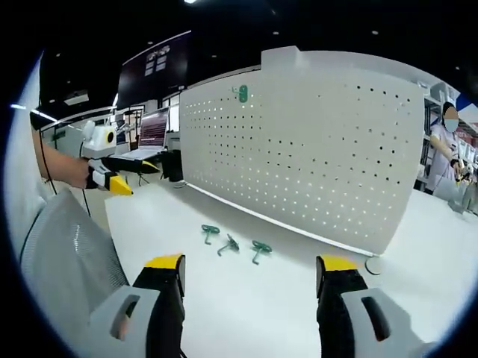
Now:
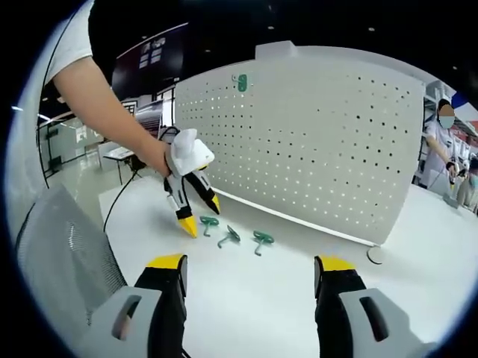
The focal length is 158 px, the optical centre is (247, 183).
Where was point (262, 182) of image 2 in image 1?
[263, 192]
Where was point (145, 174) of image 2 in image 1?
[151, 179]
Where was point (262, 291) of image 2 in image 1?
[257, 298]
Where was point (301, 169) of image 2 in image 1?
[300, 180]
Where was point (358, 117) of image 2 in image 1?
[357, 127]
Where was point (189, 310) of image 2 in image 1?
[187, 313]
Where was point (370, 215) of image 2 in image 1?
[369, 225]
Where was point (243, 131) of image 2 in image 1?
[245, 142]
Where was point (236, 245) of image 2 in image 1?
[235, 253]
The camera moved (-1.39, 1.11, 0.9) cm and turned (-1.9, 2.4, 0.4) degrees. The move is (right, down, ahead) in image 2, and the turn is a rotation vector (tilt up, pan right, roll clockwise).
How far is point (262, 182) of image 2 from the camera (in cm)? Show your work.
In image 1: (263, 192)
Lens distortion: small
With the camera's turn undone = (263, 192) rotated by (1.9, -2.4, -0.4) degrees = (256, 187)
Shift in x = 256 − 262 = -6 px, too small to triangulate
Depth by eye ≈ 38.5 cm
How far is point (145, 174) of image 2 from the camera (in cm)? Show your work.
In image 1: (151, 179)
Lens distortion: too large to triangulate
Depth by eye ≈ 64.3 cm
